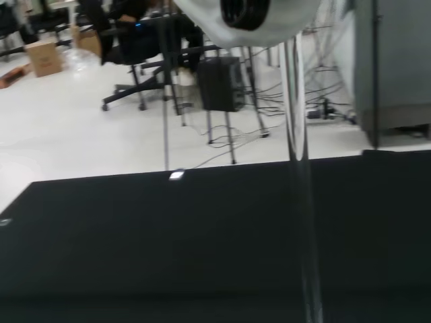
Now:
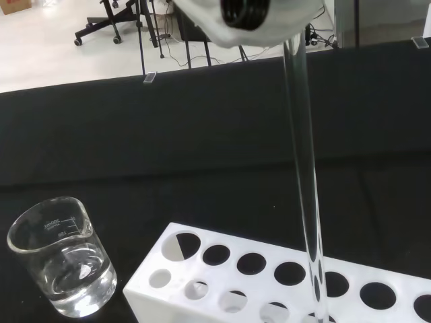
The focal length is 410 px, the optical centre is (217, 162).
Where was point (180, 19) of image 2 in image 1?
[202, 89]
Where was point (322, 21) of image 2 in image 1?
[341, 96]
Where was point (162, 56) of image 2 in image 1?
[183, 125]
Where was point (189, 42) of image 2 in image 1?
[211, 112]
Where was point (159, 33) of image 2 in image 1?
[181, 102]
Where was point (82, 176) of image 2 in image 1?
[108, 288]
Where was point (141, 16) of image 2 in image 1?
[166, 86]
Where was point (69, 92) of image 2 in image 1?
[99, 186]
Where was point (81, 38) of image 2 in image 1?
[108, 103]
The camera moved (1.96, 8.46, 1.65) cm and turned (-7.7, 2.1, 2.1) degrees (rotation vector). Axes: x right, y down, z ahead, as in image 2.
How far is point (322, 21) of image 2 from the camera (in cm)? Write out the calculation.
Match in image 1: (341, 96)
Lens distortion: small
Without the rotation = (341, 96) rotated by (7.7, -2.1, -2.1) degrees = (325, 34)
Shift in y = 34 - 21 = 13 px
Pixels from centre = 34 - 162 = -128 px
Depth = (focal length * move down - pixels from centre * move ahead) / shift = (410 * 8.46 - (-128) * 1.65) / 13 = (3468.6 - (-211.2)) / 13 = 3679.8 / 13 = 283.1 cm
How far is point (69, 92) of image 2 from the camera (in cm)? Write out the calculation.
Match in image 1: (99, 186)
Lens distortion: small
Without the rotation = (99, 186) rotated by (7.7, -2.1, -2.1) degrees = (82, 135)
Shift in y = 135 - 92 = 43 px
Pixels from centre = 135 - 162 = -27 px
Depth = (focal length * move down - pixels from centre * move ahead) / shift = (410 * 8.46 - (-27) * 1.65) / 43 = (3468.6 - (-44.55)) / 43 = 3513.15 / 43 = 81.7 cm
